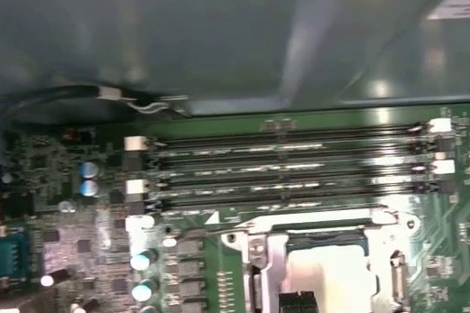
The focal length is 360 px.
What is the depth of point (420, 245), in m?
0.19
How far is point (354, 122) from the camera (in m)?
0.19
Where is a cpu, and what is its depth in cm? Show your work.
Position in the image: (328, 278)
Edge pixels: (285, 276), (375, 290)
Size in the image = sqrt((375 - 285)^2 + (290 - 276)^2) = 91 px
True size: about 4.6 cm
Distance from the camera = focal length * true size / size in the image = 360 * 4.6 / 91 = 18.2 cm
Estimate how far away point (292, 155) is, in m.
0.19
